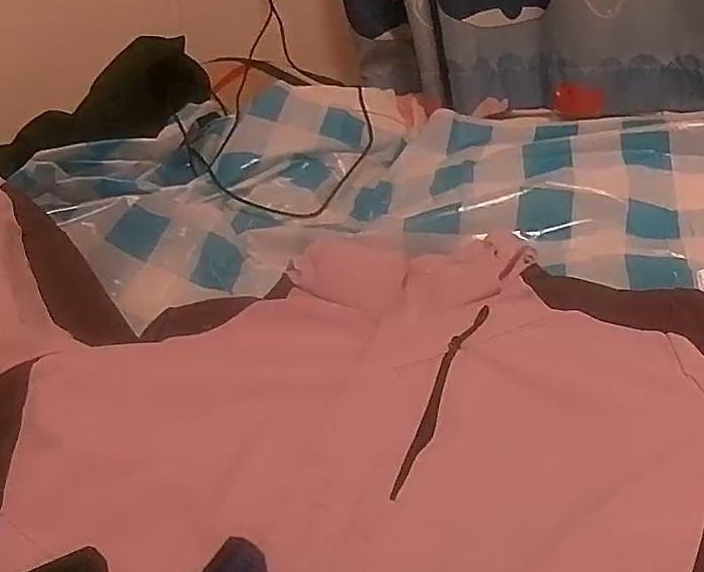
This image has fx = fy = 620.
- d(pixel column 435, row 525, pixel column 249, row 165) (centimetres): 56.5
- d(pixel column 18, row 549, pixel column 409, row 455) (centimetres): 25.3
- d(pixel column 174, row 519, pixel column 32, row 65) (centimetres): 92.4
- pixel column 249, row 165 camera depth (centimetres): 75.1
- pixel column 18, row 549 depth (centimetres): 31.3
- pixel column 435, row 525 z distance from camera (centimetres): 28.1
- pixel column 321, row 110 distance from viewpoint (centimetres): 80.9
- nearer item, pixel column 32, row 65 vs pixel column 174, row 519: pixel column 174, row 519
